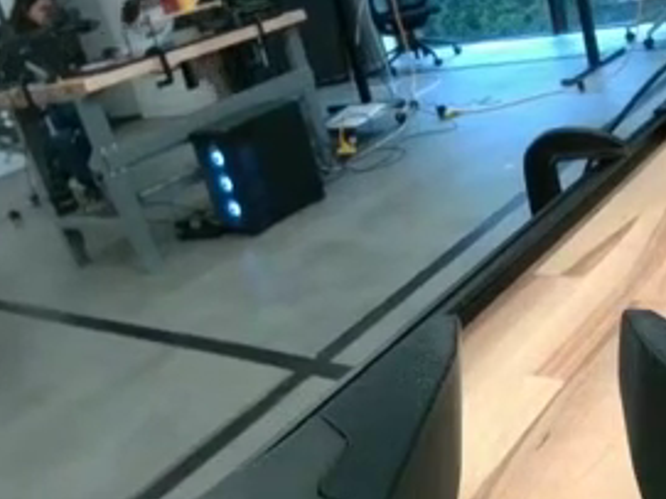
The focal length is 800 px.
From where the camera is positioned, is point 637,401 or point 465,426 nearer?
point 637,401

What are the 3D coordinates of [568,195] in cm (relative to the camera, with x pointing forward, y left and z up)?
(66.1, -20.2, 4.6)

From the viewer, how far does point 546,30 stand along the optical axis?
16.086 ft

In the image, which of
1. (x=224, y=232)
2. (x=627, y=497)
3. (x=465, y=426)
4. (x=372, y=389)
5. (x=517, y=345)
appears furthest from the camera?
(x=224, y=232)

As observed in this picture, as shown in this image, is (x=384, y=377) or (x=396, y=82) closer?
(x=384, y=377)

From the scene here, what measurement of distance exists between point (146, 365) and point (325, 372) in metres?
0.722

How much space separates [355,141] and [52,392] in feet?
7.503

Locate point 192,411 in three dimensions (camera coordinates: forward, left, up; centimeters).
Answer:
(231.9, 37.6, -44.7)

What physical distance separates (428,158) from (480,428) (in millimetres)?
3645

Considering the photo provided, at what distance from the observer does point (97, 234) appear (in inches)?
173.10

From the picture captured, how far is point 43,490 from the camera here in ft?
7.174

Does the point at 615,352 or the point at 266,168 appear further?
the point at 266,168

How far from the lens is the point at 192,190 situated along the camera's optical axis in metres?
4.052

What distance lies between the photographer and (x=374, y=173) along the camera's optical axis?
4.039 m

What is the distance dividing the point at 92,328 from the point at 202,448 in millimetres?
1230

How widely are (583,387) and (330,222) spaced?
312.0 cm

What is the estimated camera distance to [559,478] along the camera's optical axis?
0.370 meters

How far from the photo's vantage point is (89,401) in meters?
2.599

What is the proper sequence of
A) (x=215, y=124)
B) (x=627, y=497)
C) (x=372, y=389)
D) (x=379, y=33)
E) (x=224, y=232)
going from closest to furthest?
(x=372, y=389)
(x=627, y=497)
(x=215, y=124)
(x=224, y=232)
(x=379, y=33)

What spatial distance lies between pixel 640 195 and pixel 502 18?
15.515 feet

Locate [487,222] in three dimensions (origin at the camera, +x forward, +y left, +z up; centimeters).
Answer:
(300.1, -59.5, 10.3)

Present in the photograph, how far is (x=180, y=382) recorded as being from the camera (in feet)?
8.300

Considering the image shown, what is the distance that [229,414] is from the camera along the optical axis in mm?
2238
